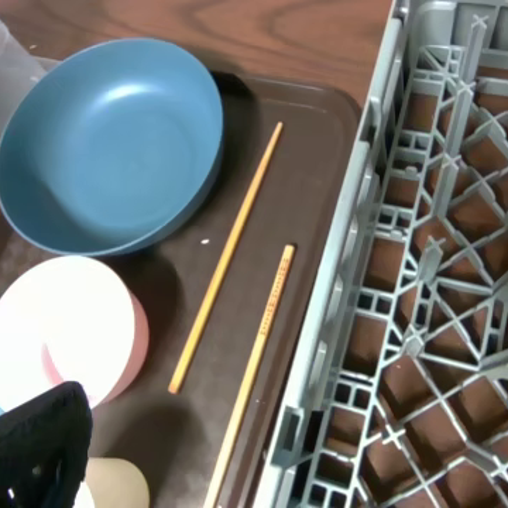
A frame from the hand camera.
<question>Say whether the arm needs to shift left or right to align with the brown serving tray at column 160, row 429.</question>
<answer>left</answer>
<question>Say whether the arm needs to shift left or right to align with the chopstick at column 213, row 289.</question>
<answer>left</answer>
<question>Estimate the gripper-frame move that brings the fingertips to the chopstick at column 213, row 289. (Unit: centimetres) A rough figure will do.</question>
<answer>left 8 centimetres, down 11 centimetres, forward 25 centimetres</answer>
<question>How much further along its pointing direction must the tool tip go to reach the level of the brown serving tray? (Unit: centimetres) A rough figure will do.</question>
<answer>18 centimetres</answer>
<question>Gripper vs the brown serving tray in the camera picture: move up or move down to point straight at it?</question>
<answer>down</answer>
